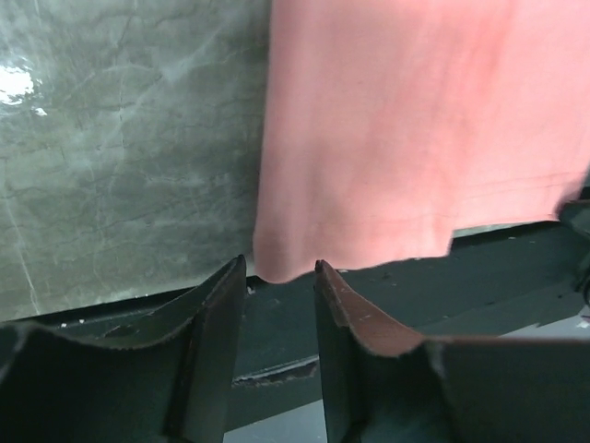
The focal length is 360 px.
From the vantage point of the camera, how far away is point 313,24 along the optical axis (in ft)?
0.395

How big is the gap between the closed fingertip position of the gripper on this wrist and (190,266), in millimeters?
40

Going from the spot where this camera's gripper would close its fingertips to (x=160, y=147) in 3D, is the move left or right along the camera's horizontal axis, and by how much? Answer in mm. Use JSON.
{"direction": "left", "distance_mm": 41}

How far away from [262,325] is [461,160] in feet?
0.433

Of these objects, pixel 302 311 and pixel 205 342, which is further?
pixel 302 311

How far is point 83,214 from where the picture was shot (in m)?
0.128

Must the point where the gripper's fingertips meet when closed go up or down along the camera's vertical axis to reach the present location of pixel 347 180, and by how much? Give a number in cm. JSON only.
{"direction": "up", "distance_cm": 3.6}

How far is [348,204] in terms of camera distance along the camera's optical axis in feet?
0.531

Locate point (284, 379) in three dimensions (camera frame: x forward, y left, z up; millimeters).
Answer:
(222, 6, -96)

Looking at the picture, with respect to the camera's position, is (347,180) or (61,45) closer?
(61,45)

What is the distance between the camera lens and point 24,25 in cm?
9.5

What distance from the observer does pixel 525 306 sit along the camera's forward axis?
1.004 ft

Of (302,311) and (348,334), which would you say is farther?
(302,311)

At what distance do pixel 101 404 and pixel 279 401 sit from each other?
0.704 ft

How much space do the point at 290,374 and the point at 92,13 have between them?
0.660 ft

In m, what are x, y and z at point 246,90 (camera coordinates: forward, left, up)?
(0.126, 0.016, 0.047)

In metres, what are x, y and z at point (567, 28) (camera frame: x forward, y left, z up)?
(0.164, -0.125, 0.089)

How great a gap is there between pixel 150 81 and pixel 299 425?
26.3cm

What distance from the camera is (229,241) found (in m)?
0.159

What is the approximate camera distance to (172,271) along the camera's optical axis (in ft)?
0.512

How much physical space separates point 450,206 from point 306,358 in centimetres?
12.1

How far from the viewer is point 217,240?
0.156m

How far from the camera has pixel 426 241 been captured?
0.618 ft

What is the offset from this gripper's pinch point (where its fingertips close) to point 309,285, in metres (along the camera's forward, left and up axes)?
(0.042, -0.014, -0.015)

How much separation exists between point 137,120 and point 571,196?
25.0 cm

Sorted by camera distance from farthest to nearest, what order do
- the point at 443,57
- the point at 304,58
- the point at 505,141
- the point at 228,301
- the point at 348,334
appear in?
the point at 505,141, the point at 443,57, the point at 304,58, the point at 228,301, the point at 348,334

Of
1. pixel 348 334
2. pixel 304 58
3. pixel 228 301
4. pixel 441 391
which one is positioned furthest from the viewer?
pixel 304 58
